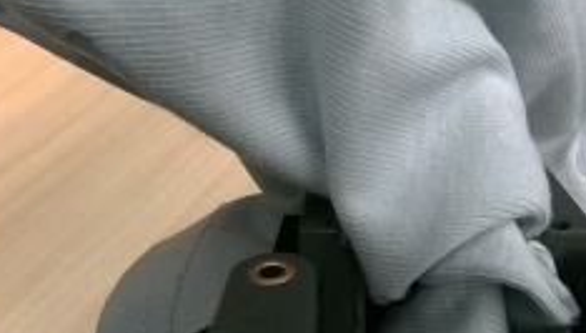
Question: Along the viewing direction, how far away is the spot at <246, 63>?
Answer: Close to 7.9 cm.

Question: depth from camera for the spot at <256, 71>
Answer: Around 7.9 cm.

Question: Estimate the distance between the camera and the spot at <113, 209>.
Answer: 28.0 cm from the camera.

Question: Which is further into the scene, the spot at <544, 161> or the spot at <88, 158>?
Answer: That's the spot at <88, 158>.

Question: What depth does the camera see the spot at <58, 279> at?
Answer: Looks like 26.2 cm.

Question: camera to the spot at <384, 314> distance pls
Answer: Around 8.6 cm.

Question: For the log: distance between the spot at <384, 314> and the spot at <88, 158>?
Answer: Looks like 23.8 cm.

